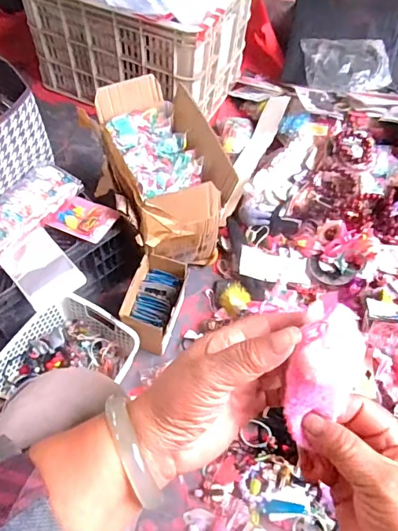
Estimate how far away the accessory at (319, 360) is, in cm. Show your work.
Edge pixels: (349, 307), (296, 444)
Actual size ≈ 9.6 cm
Size in pixels = sqrt((349 - 296)^2 + (444 - 307)^2) = 147 px
Focal length ≈ 440 px
Depth = focal length * actual size / size in pixels = 440 * 9.6 / 147 = 28.7 cm
